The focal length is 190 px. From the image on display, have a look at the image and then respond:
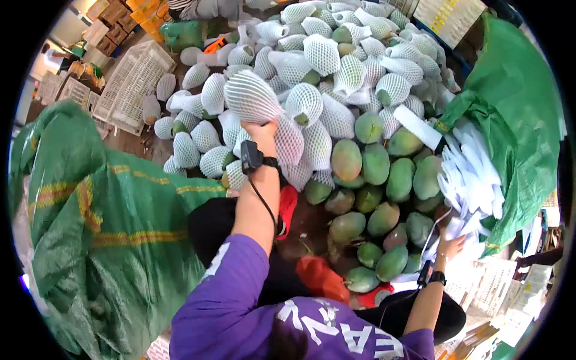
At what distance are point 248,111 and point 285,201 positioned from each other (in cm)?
35.1

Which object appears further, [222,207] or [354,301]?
[354,301]

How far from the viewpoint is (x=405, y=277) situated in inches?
22.05

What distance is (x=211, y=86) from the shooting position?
25.91 inches

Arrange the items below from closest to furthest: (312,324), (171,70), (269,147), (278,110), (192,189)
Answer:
(312,324), (269,147), (278,110), (192,189), (171,70)

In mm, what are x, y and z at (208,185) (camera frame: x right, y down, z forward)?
(-302, 16, 632)

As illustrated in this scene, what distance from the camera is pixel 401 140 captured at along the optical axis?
55.3 centimetres

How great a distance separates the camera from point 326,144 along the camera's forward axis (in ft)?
1.966

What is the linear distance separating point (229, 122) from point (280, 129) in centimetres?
25.2

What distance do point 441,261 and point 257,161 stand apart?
59.1cm

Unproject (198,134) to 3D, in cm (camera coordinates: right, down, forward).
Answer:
(-42.1, -21.1, 74.0)

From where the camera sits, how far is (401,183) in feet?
1.799

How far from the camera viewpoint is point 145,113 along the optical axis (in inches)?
30.51

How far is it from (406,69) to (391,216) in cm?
58.0

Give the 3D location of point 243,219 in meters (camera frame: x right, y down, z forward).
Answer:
(-0.086, 0.070, 0.319)

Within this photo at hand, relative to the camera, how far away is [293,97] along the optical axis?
1.792 ft

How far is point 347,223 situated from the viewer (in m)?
0.641

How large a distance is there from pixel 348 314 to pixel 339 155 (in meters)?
0.456

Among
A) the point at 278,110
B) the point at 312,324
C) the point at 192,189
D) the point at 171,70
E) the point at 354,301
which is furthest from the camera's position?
the point at 171,70

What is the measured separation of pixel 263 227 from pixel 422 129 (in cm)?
61.2

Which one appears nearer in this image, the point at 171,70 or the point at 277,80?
the point at 277,80

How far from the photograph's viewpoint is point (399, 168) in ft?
1.864
